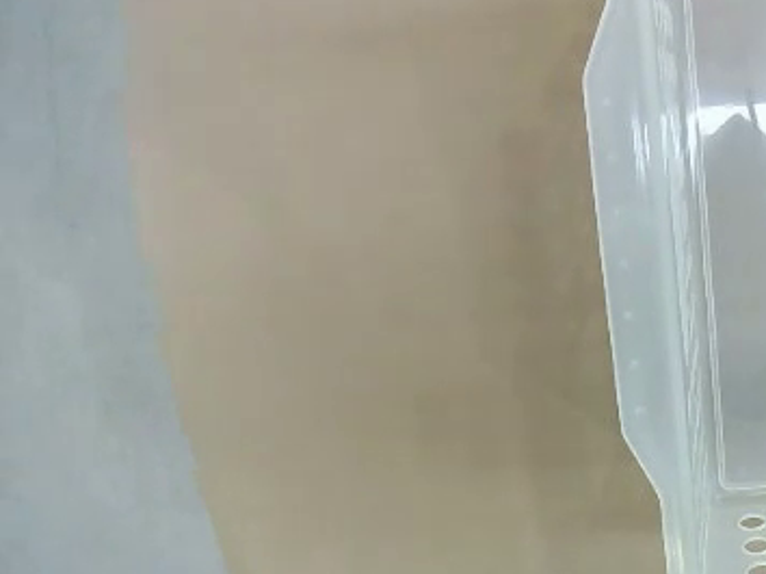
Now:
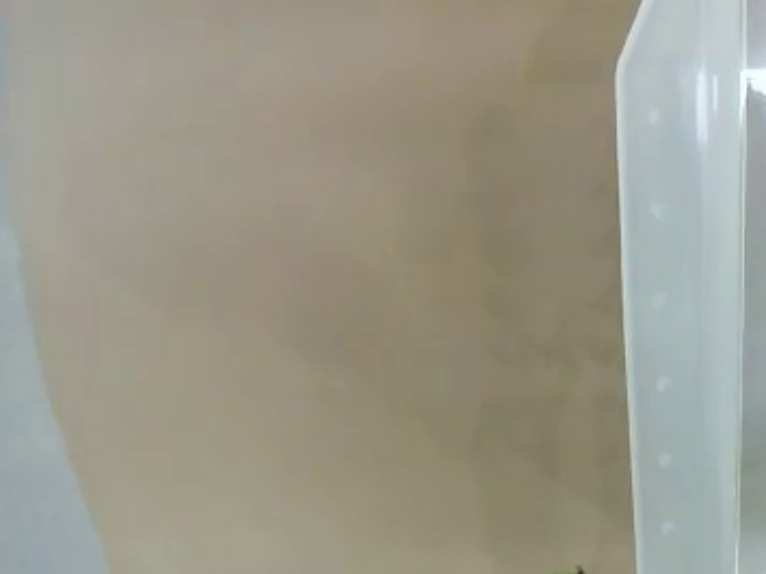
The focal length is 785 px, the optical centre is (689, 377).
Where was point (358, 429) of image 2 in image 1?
[424, 381]
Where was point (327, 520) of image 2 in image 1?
[399, 461]
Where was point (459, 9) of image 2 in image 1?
[491, 58]
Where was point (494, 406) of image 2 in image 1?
[530, 354]
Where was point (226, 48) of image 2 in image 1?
[317, 93]
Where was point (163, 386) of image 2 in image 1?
[265, 358]
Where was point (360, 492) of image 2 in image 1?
[426, 434]
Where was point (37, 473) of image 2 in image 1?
[148, 444]
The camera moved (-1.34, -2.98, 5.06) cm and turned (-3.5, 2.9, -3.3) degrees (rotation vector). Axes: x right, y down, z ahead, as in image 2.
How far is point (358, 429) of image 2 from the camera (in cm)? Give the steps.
Match in image 1: (424, 381)
Lens distortion: too large to triangulate
Estimated depth ≈ 17.2 cm
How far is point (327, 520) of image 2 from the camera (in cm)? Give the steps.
Match in image 1: (399, 461)
Lens distortion: too large to triangulate
Estimated depth ≈ 18.2 cm
